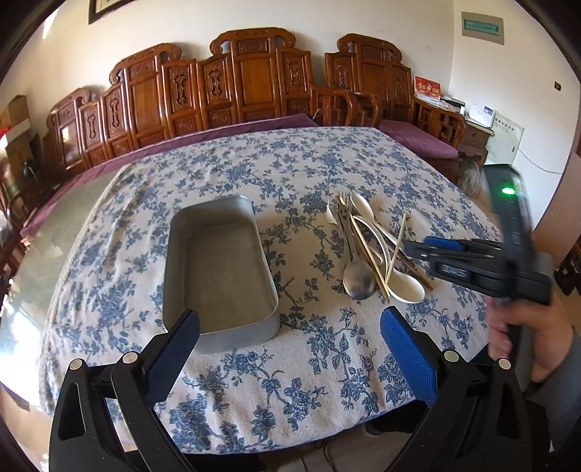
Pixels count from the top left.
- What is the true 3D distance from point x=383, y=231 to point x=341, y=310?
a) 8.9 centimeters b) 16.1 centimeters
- b
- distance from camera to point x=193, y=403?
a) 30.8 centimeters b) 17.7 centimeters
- b
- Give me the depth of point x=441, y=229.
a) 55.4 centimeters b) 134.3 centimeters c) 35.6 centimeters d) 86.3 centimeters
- c
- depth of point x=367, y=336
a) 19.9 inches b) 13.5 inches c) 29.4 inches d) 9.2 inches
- d
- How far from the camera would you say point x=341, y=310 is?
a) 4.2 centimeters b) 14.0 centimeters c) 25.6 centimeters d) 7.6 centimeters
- c
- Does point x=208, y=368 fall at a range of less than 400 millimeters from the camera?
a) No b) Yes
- b
